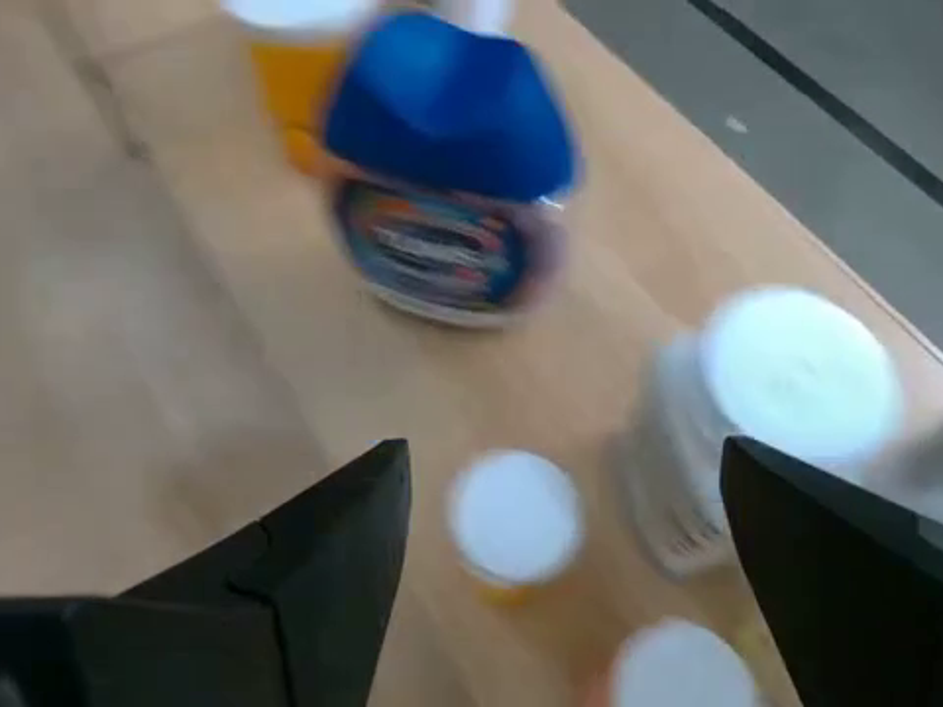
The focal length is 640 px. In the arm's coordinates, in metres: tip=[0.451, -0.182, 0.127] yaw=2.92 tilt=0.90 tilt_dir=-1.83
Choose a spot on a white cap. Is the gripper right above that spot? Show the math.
White cap: pixel (513, 509)
Where the gripper would land: (560, 506)
Error right in the image ≈ -0.009 m
Error up in the image ≈ -0.001 m
Image right, in the arm's axes = (cos(yaw), sin(yaw)) = (cos(2.92), sin(2.92)) = (-0.976, 0.220)
Image up, in the arm's axes = (-sin(yaw), cos(yaw)) = (-0.220, -0.976)
Move = error right × image right + error up × image up = -0.009 × (-0.976, 0.220) + (-0.001) × (-0.220, -0.976) = (0.009, -0.001) m
Goal = tip + move = (0.451, -0.182) + (0.009, -0.001) = (0.460, -0.183) m
Distance to move = √(0.009² + (-0.001)²) = 0.009 m
Lined up (within 0.02 m)? 0.009 < 0.02, so yes
